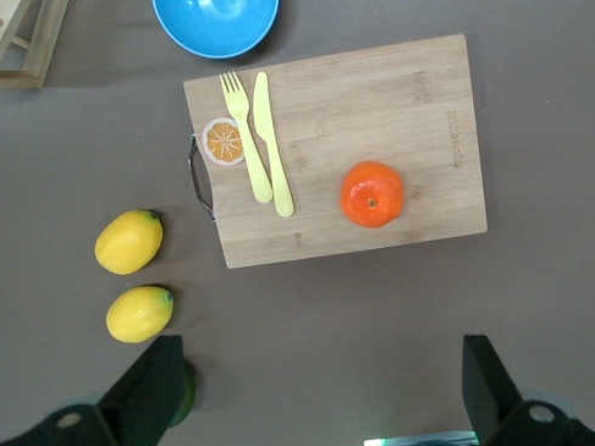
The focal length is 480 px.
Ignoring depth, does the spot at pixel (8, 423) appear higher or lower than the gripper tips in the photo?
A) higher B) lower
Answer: B) lower
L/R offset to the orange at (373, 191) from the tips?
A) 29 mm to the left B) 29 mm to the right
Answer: B) 29 mm to the right
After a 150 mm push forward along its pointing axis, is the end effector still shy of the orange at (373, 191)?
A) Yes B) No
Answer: A) Yes
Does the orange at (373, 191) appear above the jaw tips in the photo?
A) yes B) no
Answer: A) yes
